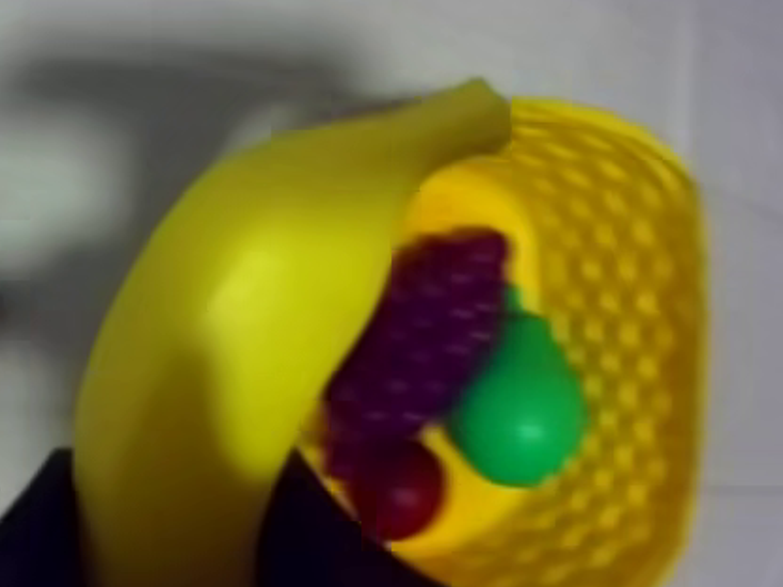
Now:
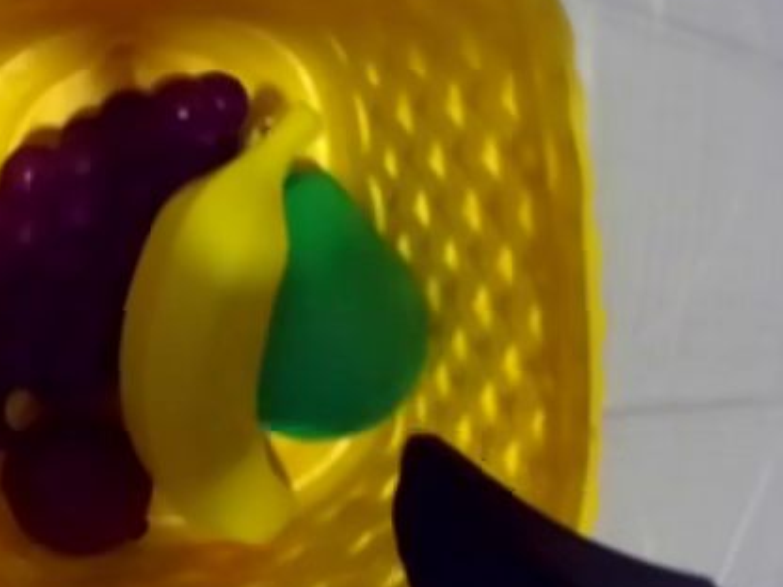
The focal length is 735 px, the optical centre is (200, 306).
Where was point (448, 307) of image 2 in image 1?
[607, 395]
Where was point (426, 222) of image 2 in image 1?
[598, 339]
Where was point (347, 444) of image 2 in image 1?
[515, 493]
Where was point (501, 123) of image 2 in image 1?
[654, 281]
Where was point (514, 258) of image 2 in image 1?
[657, 367]
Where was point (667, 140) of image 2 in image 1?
[739, 293]
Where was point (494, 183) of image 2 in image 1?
[648, 318]
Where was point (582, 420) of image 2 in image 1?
[692, 464]
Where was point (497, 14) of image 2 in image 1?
[668, 219]
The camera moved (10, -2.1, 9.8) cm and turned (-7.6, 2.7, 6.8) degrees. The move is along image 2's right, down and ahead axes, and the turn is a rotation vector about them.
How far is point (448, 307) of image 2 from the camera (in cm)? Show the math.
Match in image 1: (607, 395)
Lens distortion: too large to triangulate
Depth: about 21.5 cm
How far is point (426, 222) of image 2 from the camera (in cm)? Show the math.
Match in image 1: (598, 339)
Lens distortion: too large to triangulate
Depth: about 21.5 cm
